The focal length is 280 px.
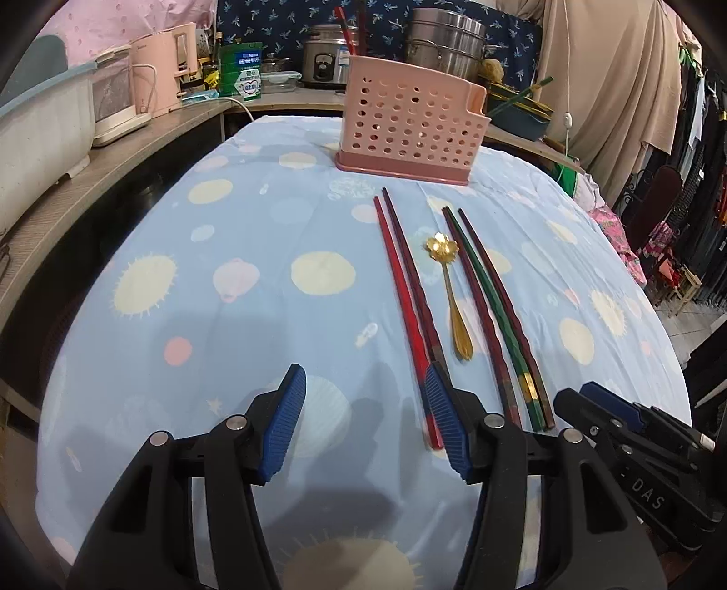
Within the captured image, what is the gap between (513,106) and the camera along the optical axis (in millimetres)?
614

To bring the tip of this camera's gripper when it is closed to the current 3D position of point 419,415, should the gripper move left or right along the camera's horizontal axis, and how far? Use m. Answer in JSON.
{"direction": "right", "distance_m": 0.030}

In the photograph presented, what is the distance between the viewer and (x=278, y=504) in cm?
9.9

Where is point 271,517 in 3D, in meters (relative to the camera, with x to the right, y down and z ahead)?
(-0.043, 0.104, 0.094)

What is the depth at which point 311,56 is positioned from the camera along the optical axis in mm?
667

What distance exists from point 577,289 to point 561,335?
85 millimetres

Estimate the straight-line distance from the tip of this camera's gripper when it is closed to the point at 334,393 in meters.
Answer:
0.027

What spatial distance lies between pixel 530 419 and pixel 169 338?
0.234 meters

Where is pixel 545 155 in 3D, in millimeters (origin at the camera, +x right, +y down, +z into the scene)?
(540, -414, 631)

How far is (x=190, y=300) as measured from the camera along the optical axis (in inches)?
6.54

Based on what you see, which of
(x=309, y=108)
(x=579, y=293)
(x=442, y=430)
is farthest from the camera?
(x=309, y=108)

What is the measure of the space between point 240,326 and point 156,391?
6.9 centimetres

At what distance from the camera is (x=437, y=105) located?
0.260 metres

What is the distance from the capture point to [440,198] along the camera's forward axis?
0.990ft

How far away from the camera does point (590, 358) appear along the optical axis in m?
0.177

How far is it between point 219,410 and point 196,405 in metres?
0.015

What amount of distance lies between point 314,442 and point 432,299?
126mm

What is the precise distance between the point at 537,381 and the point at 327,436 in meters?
0.138

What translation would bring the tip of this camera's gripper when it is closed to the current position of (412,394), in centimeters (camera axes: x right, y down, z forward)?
(2.7, 2.1, 1.7)

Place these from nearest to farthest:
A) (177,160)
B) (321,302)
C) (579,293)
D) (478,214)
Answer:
(321,302) < (579,293) < (478,214) < (177,160)

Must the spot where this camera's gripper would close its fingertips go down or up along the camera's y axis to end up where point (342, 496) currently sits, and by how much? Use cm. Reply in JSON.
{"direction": "down", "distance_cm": 6.0}

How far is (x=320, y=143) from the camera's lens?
37.4 centimetres

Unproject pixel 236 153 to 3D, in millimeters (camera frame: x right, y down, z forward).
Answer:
(-179, -198, 326)

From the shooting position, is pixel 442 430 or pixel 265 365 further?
pixel 265 365

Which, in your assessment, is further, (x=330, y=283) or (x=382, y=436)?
(x=330, y=283)

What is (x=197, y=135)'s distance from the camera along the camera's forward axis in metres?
0.495

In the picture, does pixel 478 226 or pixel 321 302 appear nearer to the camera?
pixel 321 302
